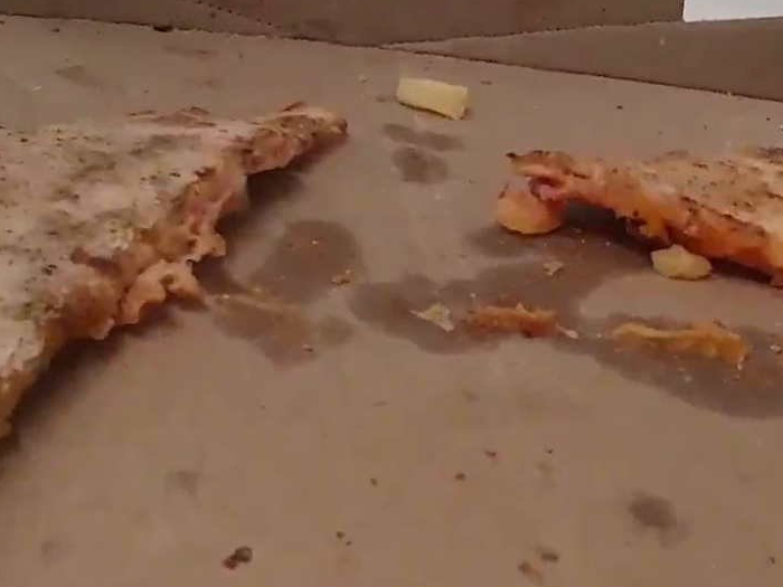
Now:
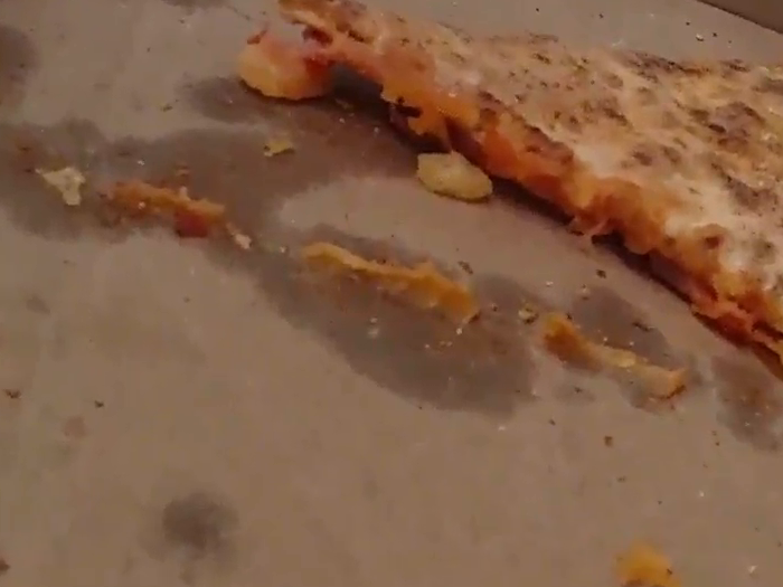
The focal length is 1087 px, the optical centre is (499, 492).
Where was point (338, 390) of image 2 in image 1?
[686, 419]
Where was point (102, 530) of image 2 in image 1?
[596, 528]
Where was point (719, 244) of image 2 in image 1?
out of view
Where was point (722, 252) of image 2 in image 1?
out of view
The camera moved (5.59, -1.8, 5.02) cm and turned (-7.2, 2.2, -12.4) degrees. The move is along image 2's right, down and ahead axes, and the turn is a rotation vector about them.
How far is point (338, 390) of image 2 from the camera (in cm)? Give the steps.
Match in image 1: (686, 419)
Lens distortion: small
Without the rotation = (686, 419) rotated by (7.2, -2.2, 12.4) degrees = (672, 320)
Disparity in x = 672 - 338 = 334 px
Pixels from centre = 672 - 499 = 173 px
Depth = (focal length * move right - pixels from centre * move ahead) / disparity = (1087 * 5.59 - 173 * 5.02) / 334 = (6076.33 - 868.46) / 334 = 5207.87 / 334 = 15.6 cm
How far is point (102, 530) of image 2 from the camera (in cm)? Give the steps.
Match in image 1: (596, 528)
Lens distortion: small
Without the rotation = (596, 528) rotated by (7.2, -2.2, 12.4) degrees = (559, 408)
Disparity in x = 559 - 102 = 457 px
Pixels from centre = 559 - 499 = 60 px
Depth = (focal length * move right - pixels from centre * move ahead) / disparity = (1087 * 5.59 - 60 * 5.02) / 457 = (6076.33 - 301.2) / 457 = 5775.13 / 457 = 12.6 cm
